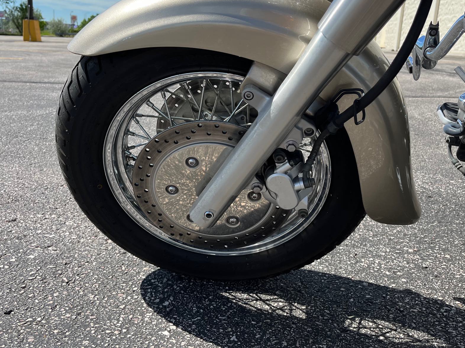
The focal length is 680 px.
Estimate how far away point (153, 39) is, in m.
1.297
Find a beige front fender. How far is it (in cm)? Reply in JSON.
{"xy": [278, 47], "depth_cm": 127.5}
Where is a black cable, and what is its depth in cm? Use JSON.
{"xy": [388, 73], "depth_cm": 121.4}
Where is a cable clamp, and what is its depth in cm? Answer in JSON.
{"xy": [354, 102], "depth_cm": 123.1}
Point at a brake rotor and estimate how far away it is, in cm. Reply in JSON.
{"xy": [187, 179], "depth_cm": 139.3}
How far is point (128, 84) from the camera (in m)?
1.347
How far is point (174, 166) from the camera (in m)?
1.383
